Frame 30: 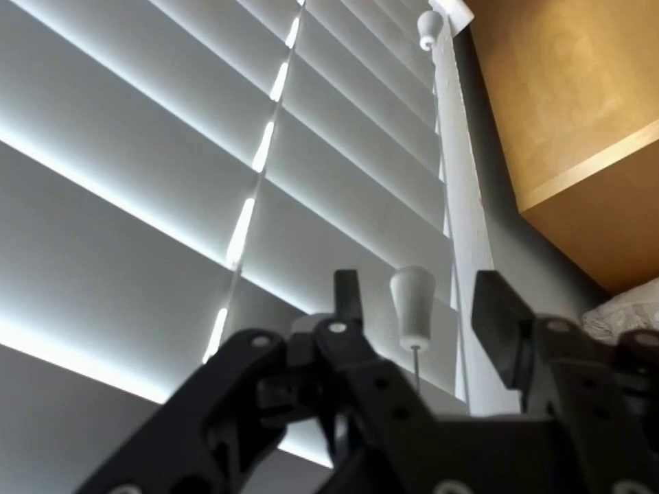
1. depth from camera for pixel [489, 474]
79 mm
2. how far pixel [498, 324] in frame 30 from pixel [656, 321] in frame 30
529 mm
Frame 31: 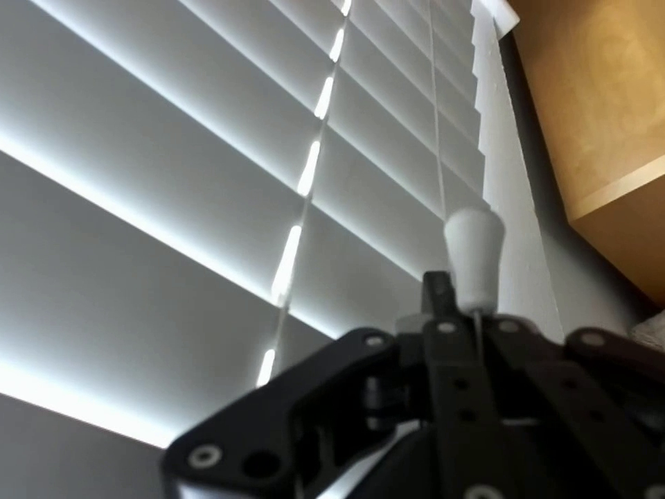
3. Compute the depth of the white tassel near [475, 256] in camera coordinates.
150 mm
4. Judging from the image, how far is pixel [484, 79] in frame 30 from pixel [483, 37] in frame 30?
92 mm
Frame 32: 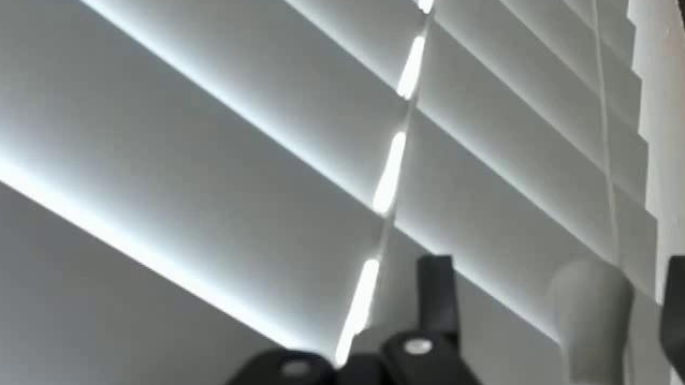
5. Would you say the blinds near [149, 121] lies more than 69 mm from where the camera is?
yes
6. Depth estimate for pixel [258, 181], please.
159 mm
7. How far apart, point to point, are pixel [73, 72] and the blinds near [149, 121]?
15 mm
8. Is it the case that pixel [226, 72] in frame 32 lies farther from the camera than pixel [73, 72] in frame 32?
yes
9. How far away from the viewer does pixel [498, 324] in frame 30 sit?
146 mm
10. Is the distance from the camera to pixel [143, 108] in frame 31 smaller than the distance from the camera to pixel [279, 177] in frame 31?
yes
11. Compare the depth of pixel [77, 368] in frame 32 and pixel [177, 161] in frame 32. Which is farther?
pixel [177, 161] in frame 32
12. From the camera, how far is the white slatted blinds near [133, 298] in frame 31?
143 mm
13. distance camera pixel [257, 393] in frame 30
108 mm
